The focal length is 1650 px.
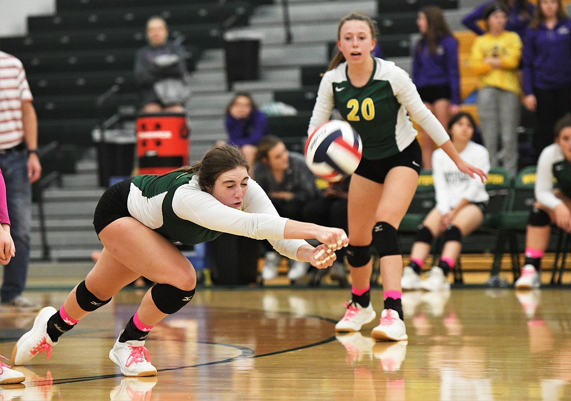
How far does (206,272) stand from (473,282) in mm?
3200

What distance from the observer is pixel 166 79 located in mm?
18125

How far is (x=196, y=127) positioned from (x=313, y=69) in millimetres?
1806

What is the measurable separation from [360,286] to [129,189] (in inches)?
108

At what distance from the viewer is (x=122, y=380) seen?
6.57m

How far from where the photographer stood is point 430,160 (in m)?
17.4

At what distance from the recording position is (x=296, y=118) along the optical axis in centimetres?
1997

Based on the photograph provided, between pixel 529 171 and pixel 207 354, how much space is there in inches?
331

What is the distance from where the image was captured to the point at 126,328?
7.02m

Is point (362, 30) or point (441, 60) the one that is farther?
point (441, 60)

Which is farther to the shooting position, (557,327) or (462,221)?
(462,221)

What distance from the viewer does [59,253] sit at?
20312mm

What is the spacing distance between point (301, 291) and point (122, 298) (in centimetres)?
164

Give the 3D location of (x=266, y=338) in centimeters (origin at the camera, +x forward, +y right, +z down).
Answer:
(888, -10, 74)

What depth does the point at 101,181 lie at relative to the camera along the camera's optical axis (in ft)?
66.8

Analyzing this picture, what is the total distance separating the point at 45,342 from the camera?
7445 millimetres

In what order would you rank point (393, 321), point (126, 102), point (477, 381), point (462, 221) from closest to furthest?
1. point (477, 381)
2. point (393, 321)
3. point (462, 221)
4. point (126, 102)

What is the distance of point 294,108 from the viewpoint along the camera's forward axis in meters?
21.2

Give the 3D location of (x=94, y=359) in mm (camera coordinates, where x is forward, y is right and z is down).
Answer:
(7711, -889, 742)

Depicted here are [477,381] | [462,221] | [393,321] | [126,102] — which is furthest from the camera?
[126,102]

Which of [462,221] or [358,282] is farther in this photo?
[462,221]

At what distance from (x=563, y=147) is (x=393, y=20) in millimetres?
8708

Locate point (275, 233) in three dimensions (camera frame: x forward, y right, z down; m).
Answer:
(6.03, -0.04, 0.12)
